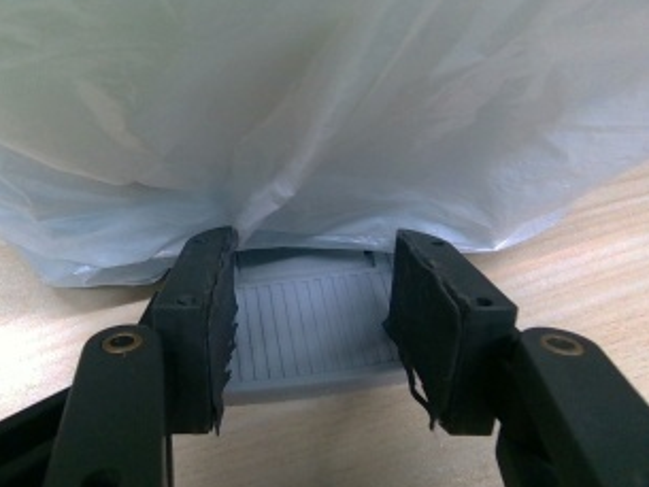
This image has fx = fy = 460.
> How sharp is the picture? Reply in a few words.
Somewhat soft and grainy
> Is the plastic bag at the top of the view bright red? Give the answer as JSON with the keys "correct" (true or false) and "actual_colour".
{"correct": false, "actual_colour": "translucent whitish"}
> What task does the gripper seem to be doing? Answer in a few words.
Reaching for a ribbed grey part
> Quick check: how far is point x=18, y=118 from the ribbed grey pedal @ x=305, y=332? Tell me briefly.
Around 6.9cm.
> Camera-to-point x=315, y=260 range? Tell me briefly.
About 12.1cm.
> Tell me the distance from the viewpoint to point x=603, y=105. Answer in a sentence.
It's about 9.3cm away.
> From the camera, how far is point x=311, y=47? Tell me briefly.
7.2cm or so.
